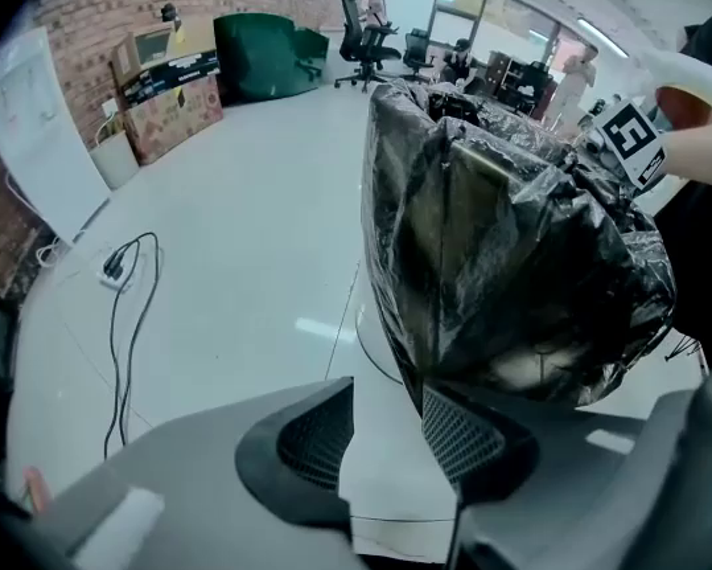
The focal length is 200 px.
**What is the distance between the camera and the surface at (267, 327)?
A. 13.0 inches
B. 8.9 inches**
A

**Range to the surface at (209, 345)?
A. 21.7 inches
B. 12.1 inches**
B

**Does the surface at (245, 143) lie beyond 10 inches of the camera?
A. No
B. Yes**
B

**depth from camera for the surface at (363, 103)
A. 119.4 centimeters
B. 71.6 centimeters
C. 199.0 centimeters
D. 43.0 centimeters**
A

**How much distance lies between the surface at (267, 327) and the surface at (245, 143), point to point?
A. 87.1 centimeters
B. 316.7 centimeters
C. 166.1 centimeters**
A

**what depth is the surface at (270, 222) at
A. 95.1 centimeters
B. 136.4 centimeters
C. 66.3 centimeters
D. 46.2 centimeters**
D

